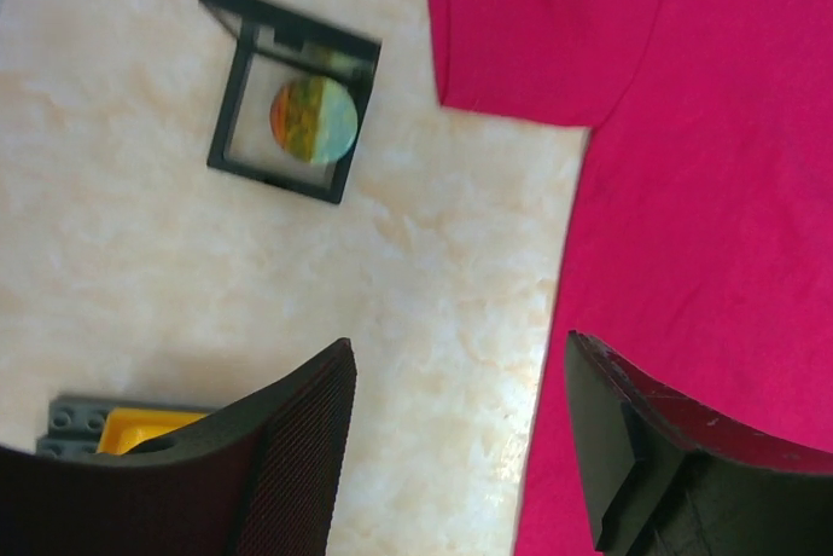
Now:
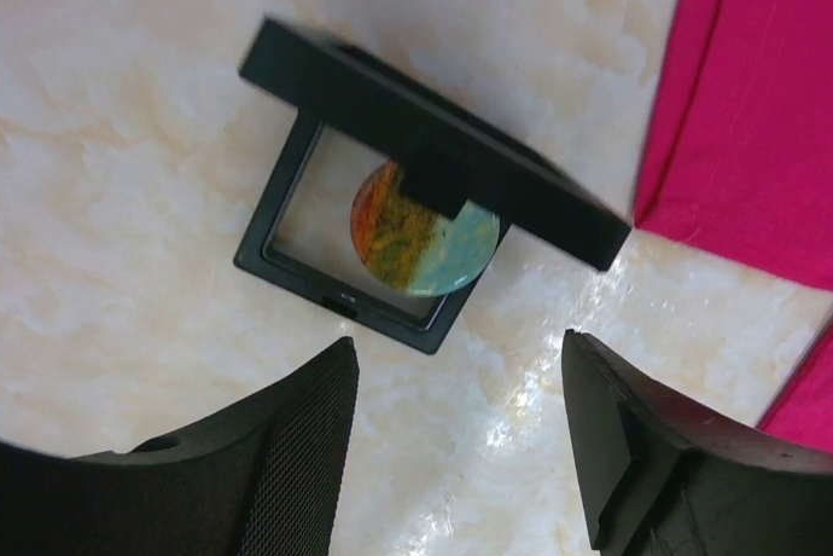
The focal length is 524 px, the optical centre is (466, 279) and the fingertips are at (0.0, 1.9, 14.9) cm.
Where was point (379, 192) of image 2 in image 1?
[283, 103]
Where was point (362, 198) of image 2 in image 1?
[275, 111]
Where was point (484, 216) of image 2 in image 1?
[346, 107]
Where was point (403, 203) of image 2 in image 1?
[298, 105]
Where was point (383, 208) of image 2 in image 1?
[287, 111]
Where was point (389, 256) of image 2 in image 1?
[297, 141]
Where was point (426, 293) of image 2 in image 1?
[324, 161]
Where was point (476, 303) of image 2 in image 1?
[359, 171]
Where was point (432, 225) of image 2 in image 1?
[317, 116]
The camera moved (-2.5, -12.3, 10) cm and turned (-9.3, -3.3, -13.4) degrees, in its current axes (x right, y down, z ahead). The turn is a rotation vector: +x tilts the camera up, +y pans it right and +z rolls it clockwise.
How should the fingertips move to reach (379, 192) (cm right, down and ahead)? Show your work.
Match in image 1: (283, 103)
Lens distortion: small
Corrected for the turn = (283, 103) rotated by (9.3, 3.3, 13.4) degrees = (362, -31)
Parallax in y = -31 − 192 = -223 px
Pixels from centre = -31 − 279 = -310 px
Depth = (focal length × move down − pixels from centre × move ahead) / parallax = (524 × (-12.3) − (-310) × 10) / (-223) = (-6445.2 − (-3100)) / (-223) = -3345.2 / (-223) = 15.0 cm
Right of the camera = (x − centre x) × depth / focal length = (379 − 466) × 15.0 / 524 = -2.5 cm
Down from the camera = (y − centre y) × depth / focal length = (192 − 279) × 15.0 / 524 = -2.5 cm
Offset = (right, down, depth) − fingertips = (-2.5, -2.5, 15.0) − (0.0, 1.9, 14.9) = (-2.5, -4.4, 0.1) cm
Would the fingertips close on that exact spot? no
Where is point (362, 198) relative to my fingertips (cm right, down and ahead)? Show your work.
Match in image 1: (275, 111)
Lens distortion: small
Corrected for the turn = (275, 111) rotated by (9.3, 3.3, 13.4) degrees = (352, -24)
Parallax in y = -24 − 198 = -222 px
Pixels from centre = -24 − 279 = -303 px
Depth = (focal length × move down − pixels from centre × move ahead) / parallax = (524 × (-12.3) − (-303) × 10) / (-222) = (-6445.2 − (-3030)) / (-222) = -3415.2 / (-222) = 15.4 cm
Right of the camera = (x − centre x) × depth / focal length = (362 − 466) × 15.4 / 524 = -3.1 cm
Down from the camera = (y − centre y) × depth / focal length = (198 − 279) × 15.4 / 524 = -2.4 cm
Offset = (right, down, depth) − fingertips = (-3.1, -2.4, 15.4) − (0.0, 1.9, 14.9) = (-3.1, -4.3, 0.5) cm
Would the fingertips close on that exact spot? no
